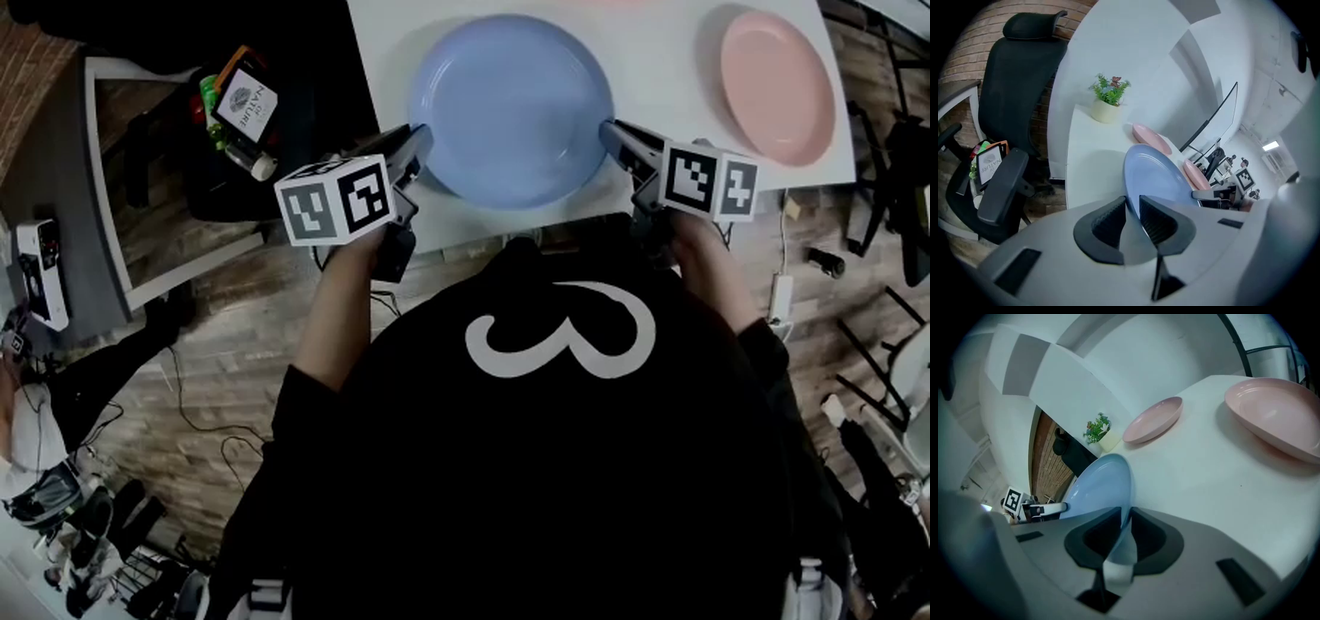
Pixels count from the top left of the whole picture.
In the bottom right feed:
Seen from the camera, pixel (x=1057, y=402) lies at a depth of 417 mm.
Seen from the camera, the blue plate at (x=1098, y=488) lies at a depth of 208 mm.
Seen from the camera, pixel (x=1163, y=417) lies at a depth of 298 mm.
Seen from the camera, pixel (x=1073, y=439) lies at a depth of 617 mm.
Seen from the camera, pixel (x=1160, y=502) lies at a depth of 133 mm.
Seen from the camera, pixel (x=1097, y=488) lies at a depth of 212 mm.
